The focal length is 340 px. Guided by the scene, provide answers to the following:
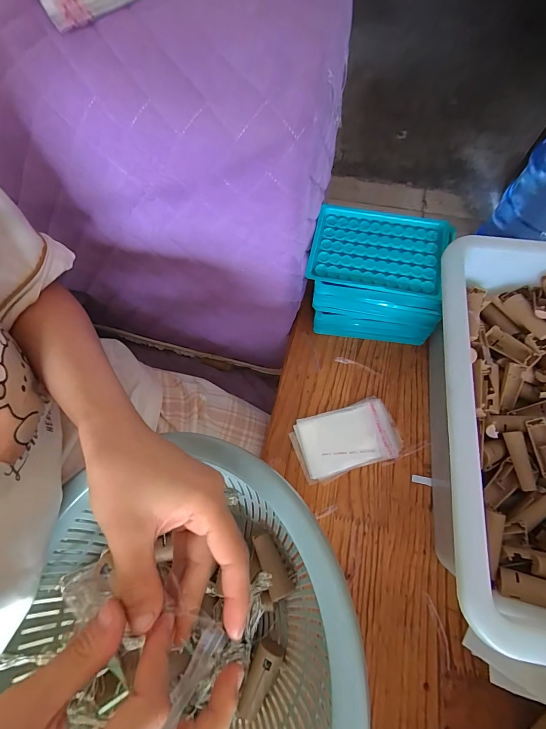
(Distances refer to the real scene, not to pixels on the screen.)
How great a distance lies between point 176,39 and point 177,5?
0.034 metres

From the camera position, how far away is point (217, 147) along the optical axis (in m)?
0.250

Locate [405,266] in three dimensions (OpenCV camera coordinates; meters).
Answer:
(0.129, -0.094, 0.326)

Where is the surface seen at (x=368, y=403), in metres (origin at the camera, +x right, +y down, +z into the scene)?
(0.107, 0.044, 0.377)

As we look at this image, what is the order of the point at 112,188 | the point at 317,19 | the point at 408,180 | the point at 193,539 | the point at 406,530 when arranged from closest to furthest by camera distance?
1. the point at 193,539
2. the point at 317,19
3. the point at 112,188
4. the point at 406,530
5. the point at 408,180

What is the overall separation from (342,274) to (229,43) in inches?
7.63

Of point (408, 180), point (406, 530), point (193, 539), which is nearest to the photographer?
point (193, 539)

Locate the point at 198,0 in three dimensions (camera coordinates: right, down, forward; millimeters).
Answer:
(-56, -272, 252)

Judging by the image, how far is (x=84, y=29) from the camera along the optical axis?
252 mm

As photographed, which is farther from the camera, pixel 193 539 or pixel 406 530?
pixel 406 530

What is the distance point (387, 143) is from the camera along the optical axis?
1.159 metres

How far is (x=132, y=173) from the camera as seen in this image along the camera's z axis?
28.3 cm

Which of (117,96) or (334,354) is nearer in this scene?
(117,96)

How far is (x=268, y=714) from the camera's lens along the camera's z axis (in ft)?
0.871

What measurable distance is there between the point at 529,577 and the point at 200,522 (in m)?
0.252

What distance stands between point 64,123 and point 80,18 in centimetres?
7.1

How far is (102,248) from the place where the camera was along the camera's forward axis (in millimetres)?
365

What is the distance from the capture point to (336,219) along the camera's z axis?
350 mm

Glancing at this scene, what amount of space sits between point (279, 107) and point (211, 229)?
115 millimetres

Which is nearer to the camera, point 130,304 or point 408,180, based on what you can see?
point 130,304

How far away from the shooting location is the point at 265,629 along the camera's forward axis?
28.6 cm

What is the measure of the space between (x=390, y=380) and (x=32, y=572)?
36.5cm

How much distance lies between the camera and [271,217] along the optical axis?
284 millimetres
